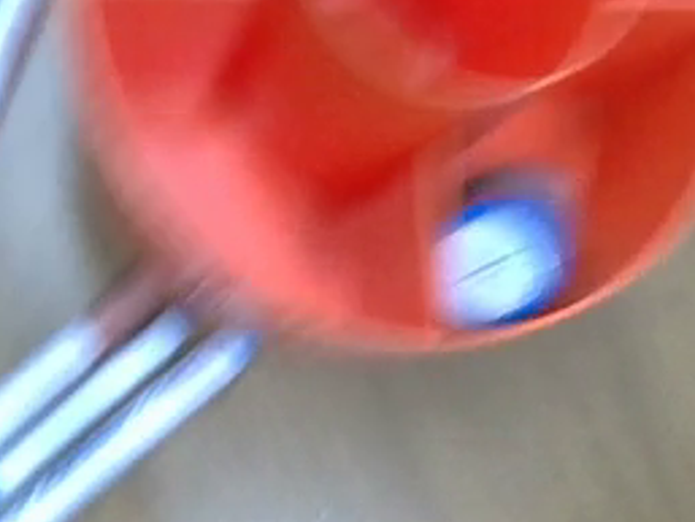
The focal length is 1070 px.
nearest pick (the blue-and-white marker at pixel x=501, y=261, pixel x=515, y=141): The blue-and-white marker at pixel x=501, y=261.
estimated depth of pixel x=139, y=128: 0.280 meters.
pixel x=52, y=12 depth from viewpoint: 0.304 meters.
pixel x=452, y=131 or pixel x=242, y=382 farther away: Pixel x=242, y=382.
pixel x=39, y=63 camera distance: 0.301 meters.
